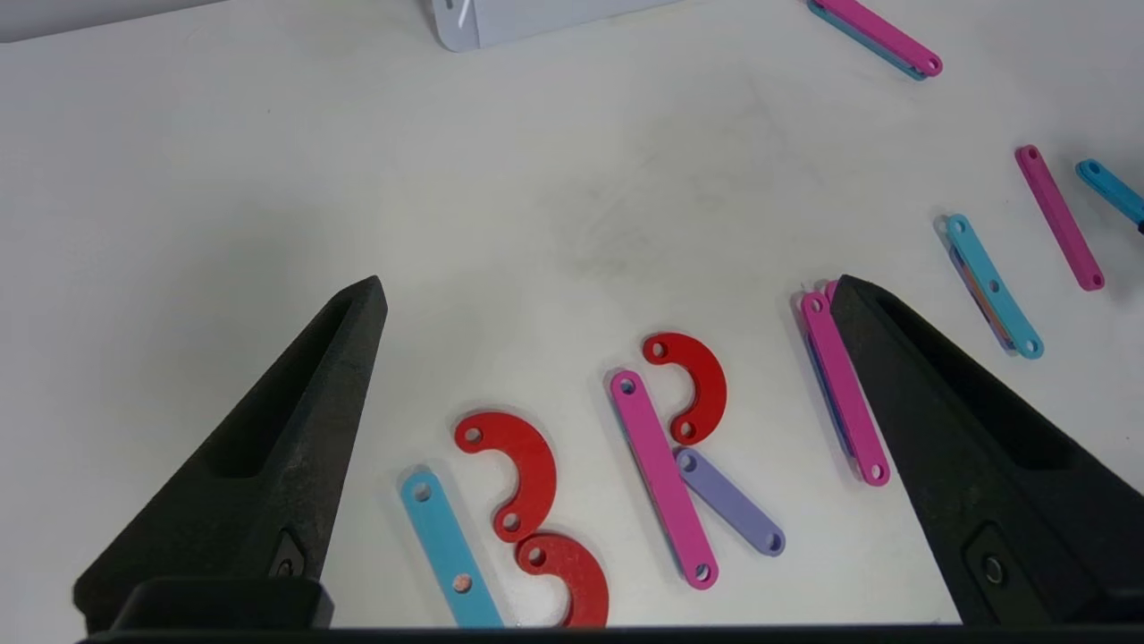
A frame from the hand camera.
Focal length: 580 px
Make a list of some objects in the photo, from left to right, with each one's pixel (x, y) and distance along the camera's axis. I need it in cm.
- light blue plastic strip: [457, 573]; 29.1 cm
- red curved plastic piece: [529, 505]; 31.1 cm
- red curved plastic piece: [562, 556]; 31.0 cm
- pink plastic strip: [671, 500]; 32.8 cm
- red curved plastic piece: [692, 426]; 35.0 cm
- purple plastic strip: [728, 502]; 34.1 cm
- pink plastic strip: [826, 341]; 37.4 cm
- light blue plastic strip: [960, 233]; 42.4 cm
- pink plastic strip: [1085, 268]; 45.2 cm
- light blue plastic strip: [1096, 175]; 46.8 cm

